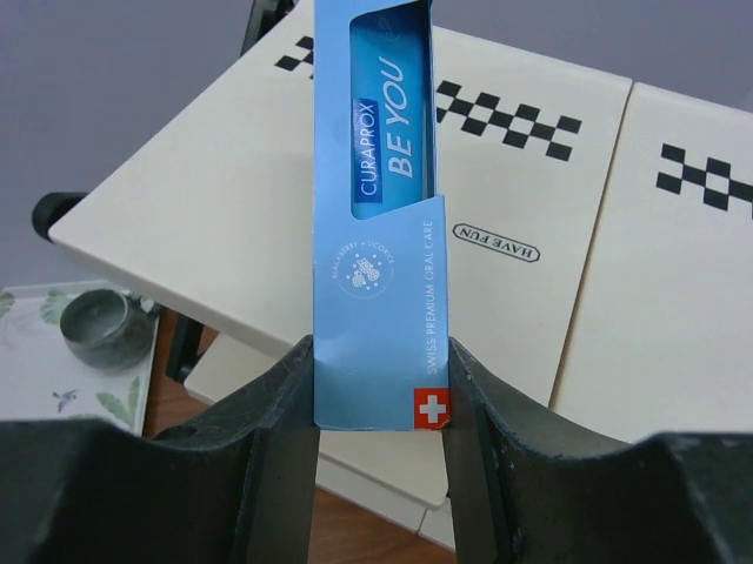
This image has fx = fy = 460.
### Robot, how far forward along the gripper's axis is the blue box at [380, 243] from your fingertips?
0.008 m

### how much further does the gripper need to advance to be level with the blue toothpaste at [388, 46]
0.066 m

